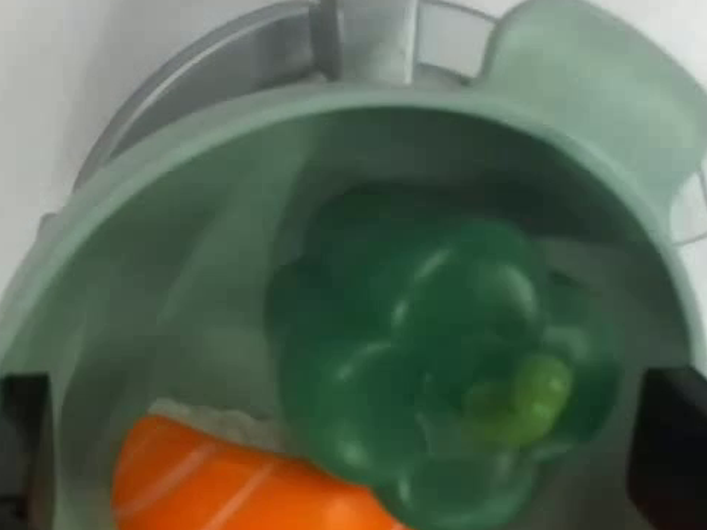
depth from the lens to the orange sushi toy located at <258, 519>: 17 cm
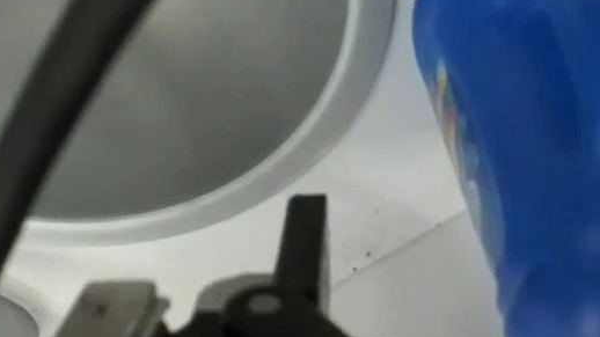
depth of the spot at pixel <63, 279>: 25 cm
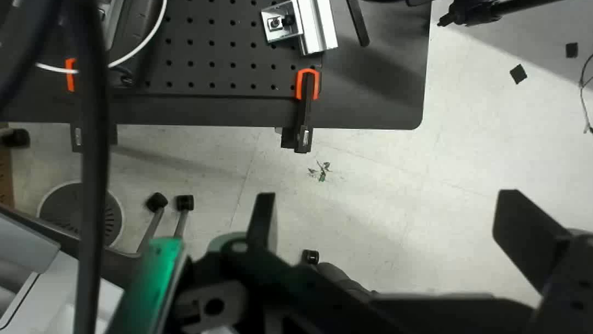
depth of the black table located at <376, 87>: 56 cm
